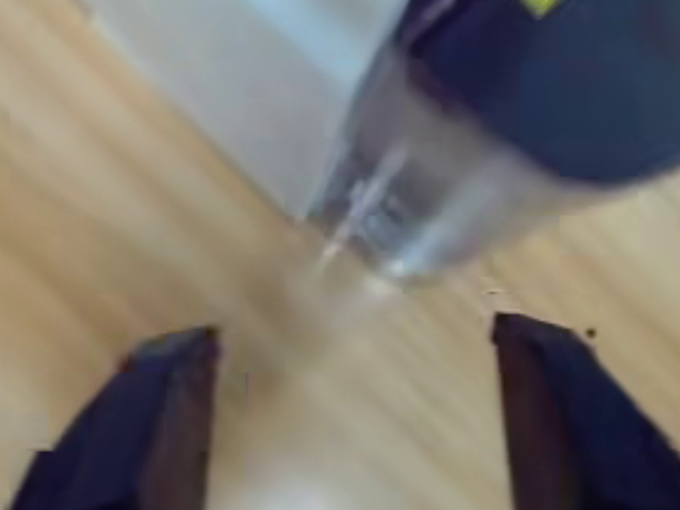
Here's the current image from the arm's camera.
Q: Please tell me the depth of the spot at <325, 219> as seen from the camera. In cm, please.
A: Roughly 31.7 cm
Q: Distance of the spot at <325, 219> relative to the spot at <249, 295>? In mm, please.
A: Roughly 47 mm
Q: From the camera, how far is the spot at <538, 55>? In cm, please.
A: Roughly 17.6 cm
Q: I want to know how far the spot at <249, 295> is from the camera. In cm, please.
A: Roughly 32.2 cm
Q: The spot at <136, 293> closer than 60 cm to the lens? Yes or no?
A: Yes
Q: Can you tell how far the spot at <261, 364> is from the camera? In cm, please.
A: Roughly 31.7 cm
